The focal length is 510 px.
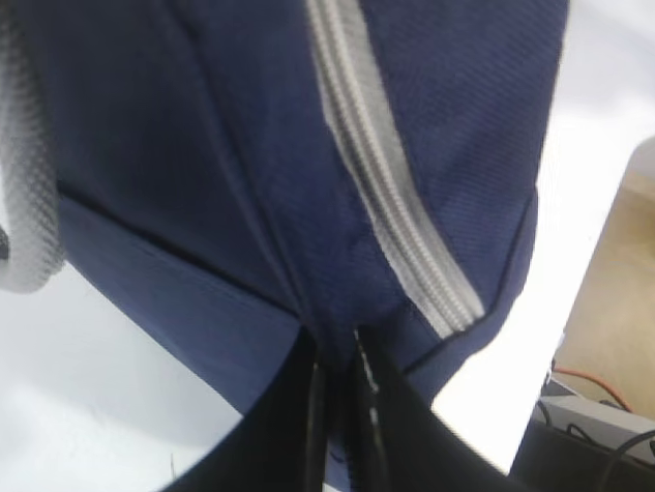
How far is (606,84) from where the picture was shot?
38.8cm

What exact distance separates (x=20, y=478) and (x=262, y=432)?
0.235m

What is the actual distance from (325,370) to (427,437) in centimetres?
2.9

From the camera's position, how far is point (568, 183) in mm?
354

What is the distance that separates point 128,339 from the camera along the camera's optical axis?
0.273 m

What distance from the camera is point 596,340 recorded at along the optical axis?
3.996 ft

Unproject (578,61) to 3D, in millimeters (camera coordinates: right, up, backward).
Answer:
(193, 142, -390)

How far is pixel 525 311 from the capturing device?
1.047 ft

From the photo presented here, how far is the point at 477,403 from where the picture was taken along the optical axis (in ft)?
0.972

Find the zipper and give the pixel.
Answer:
(385, 196)

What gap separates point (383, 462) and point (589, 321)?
1.320 meters

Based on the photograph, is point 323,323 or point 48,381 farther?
point 48,381

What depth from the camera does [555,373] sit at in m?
1.178

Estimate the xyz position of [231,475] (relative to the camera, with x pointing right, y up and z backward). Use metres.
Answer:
(-0.012, -0.029, -0.065)

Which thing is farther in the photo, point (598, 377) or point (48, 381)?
point (598, 377)

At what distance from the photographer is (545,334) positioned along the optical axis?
12.49 inches

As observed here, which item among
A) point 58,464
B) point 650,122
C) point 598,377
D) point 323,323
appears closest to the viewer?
point 323,323

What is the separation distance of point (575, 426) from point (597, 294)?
0.573 meters
